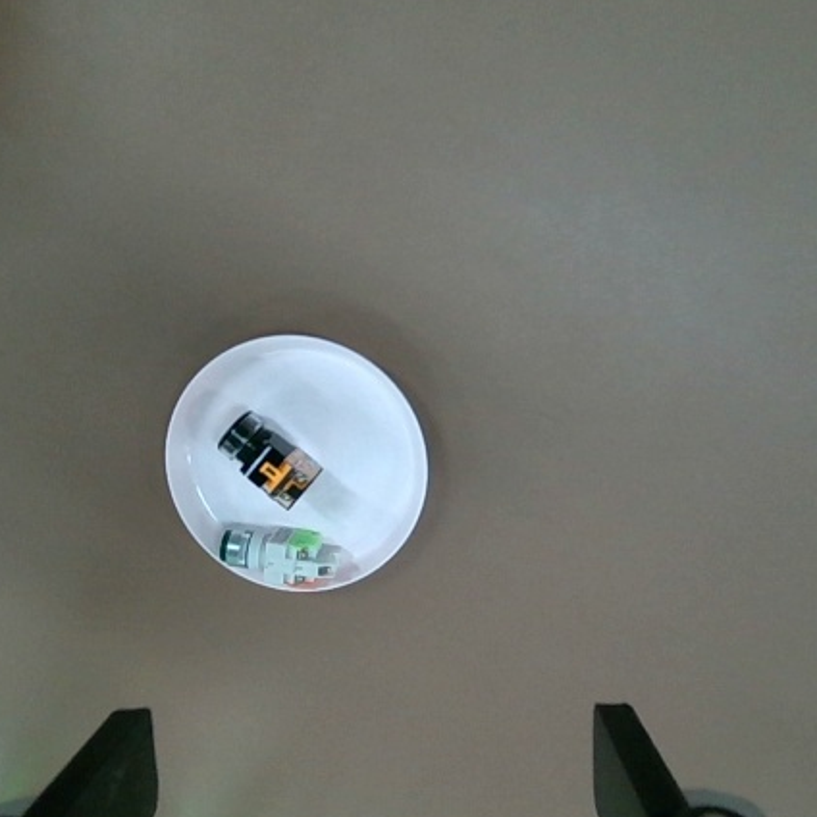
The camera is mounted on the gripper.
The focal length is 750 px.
horizontal and vertical end effector correction for the plate located at <313, 388>	left: 6 cm, up: 6 cm
